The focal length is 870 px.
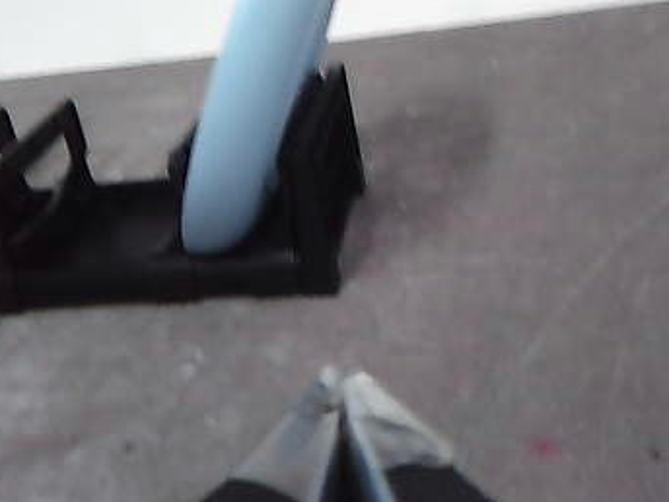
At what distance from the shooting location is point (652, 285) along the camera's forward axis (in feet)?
1.258

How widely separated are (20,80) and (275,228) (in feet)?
1.702

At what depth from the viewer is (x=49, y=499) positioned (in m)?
0.333

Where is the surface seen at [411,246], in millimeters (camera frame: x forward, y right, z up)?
(449, 40, 3)

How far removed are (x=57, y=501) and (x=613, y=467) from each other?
20.1cm

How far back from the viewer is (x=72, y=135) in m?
0.513

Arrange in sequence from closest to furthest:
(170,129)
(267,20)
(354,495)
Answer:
(354,495), (267,20), (170,129)

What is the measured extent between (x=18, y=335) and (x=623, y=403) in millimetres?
286

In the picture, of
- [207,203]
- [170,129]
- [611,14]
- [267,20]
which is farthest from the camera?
[611,14]

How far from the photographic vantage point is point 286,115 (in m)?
0.378

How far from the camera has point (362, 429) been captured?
110 mm

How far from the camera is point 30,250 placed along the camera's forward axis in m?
0.473

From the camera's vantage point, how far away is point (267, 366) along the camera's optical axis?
380 millimetres

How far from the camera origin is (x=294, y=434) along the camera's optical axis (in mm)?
108

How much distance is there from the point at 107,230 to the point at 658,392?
0.316 metres

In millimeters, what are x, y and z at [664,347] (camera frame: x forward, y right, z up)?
(347, 130, -38)

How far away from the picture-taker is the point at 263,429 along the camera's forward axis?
1.137ft

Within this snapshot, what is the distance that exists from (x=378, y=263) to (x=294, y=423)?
32.8cm

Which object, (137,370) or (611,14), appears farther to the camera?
(611,14)

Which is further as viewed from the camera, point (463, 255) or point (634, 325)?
point (463, 255)

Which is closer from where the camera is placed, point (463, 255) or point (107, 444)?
point (107, 444)

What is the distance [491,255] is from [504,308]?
4.5cm

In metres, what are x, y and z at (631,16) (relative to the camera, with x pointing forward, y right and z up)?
(0.702, 0.239, 0.189)
